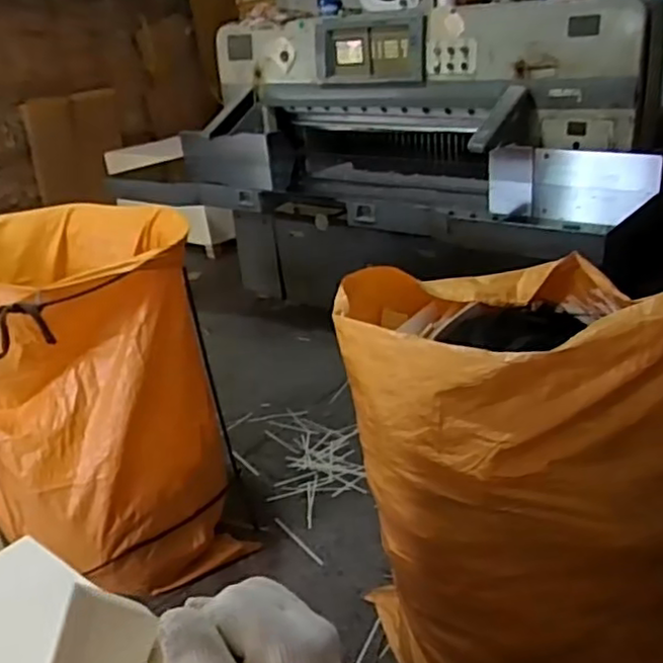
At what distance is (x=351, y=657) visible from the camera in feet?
5.87

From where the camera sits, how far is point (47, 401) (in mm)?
1827

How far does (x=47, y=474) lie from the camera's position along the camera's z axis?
181.3cm

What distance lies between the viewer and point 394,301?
1630 millimetres

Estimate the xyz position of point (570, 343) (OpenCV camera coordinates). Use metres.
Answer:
(0.385, 0.019, 1.078)

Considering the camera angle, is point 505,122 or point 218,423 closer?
point 218,423

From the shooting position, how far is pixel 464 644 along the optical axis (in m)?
1.27

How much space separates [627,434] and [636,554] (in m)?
0.20

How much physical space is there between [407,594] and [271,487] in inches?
44.02

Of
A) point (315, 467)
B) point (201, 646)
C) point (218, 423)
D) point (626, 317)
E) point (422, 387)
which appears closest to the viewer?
point (201, 646)

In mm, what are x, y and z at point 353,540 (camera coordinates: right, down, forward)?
(71, 660, 2142)

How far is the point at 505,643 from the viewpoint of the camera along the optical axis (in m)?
1.25

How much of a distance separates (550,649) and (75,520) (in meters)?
1.23

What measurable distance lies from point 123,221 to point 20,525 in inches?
35.98

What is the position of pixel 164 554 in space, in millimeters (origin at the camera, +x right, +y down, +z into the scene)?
(-482, 647, 2005)

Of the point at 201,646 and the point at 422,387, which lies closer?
the point at 201,646

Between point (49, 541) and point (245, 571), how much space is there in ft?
1.92

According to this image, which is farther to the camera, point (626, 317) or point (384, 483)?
point (384, 483)

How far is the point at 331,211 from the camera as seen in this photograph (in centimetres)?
290.6

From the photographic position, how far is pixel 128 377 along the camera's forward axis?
1819 mm

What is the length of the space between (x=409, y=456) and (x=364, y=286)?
0.48 metres

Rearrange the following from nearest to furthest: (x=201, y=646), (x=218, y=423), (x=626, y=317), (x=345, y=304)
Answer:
(x=201, y=646) → (x=626, y=317) → (x=345, y=304) → (x=218, y=423)

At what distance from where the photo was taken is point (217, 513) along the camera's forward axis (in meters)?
2.09
